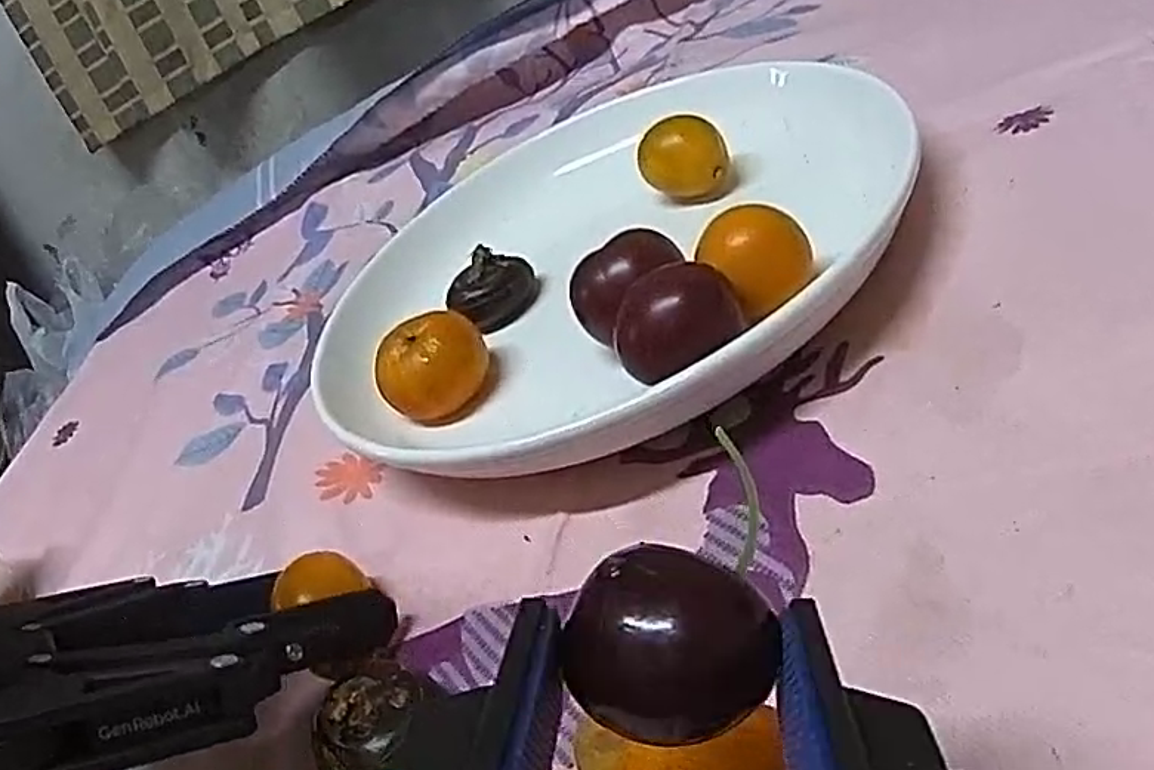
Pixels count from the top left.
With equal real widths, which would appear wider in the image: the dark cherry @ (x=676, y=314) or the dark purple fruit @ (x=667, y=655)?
The dark purple fruit
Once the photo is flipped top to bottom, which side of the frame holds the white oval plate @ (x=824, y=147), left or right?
Right
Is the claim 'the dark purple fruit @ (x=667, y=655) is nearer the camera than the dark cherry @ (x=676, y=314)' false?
No
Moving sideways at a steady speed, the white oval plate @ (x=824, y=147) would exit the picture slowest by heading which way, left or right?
Left
